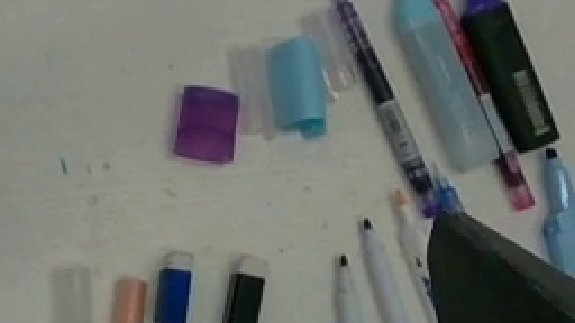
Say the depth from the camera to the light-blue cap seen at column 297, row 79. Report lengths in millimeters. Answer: 394 millimeters.
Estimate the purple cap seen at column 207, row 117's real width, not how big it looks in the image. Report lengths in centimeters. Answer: 2.6 centimeters.
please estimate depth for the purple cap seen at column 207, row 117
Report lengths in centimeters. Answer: 38.5 centimeters.
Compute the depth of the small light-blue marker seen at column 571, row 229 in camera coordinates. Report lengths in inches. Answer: 16.4 inches.
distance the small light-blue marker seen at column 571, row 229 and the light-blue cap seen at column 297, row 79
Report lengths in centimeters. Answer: 15.3 centimeters.
